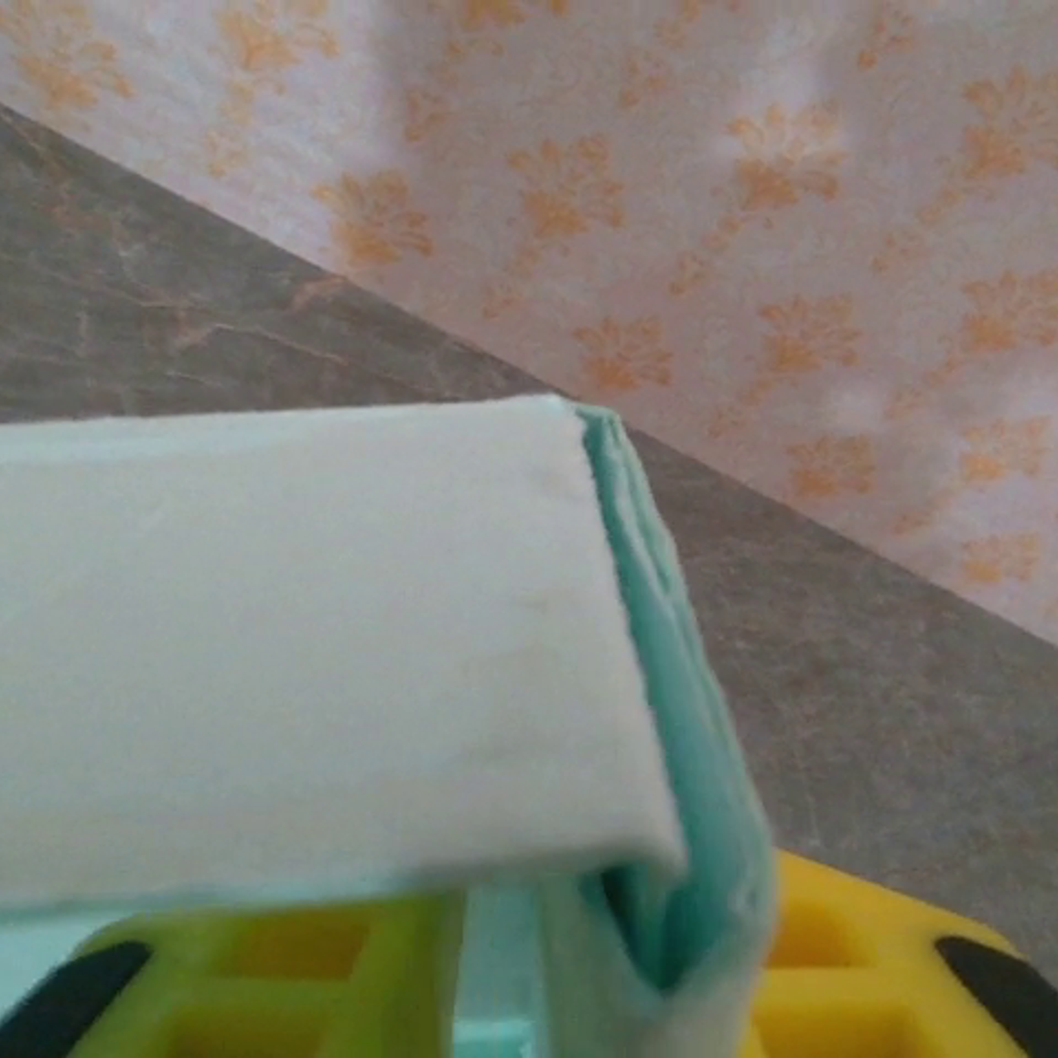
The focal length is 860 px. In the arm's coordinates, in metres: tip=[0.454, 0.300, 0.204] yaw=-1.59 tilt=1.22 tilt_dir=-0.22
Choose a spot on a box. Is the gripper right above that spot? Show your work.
Box: pixel (197, 640)
Spot straight below the gripper: below the image
Error right in the image ≈ -0.041 m
Error up in the image ≈ 0.001 m
Image right, in the arm's axes = (cos(yaw), sin(yaw)) = (cos(-1.59), sin(-1.59)) = (-0.019, -1.000)
Image up, in the arm's axes = (-sin(yaw), cos(yaw)) = (1.000, -0.019)
Move = error right × image right + error up × image up = -0.041 × (-0.019, -1.000) + 0.001 × (1.000, -0.019) = (0.002, 0.041) m
Goal = tip + move = (0.454, 0.300) + (0.002, 0.041) = (0.456, 0.341) m
Length of the move = √(0.002² + 0.041²) = 0.041 m
Lined up (within 0.02 m)? 0.041 ≥ 0.02, so no
